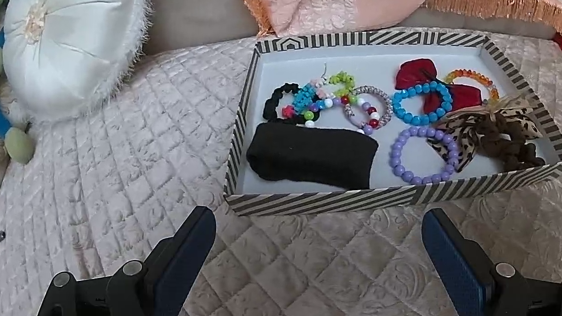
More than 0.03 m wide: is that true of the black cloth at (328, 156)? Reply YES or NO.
YES
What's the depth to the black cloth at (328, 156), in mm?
~232 mm
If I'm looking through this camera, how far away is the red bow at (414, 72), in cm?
~31.5 cm
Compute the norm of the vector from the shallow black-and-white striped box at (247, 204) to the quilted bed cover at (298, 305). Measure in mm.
~86 mm
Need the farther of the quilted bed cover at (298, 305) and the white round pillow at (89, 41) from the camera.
the white round pillow
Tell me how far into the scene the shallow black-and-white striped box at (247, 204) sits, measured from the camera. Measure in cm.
~21.0 cm
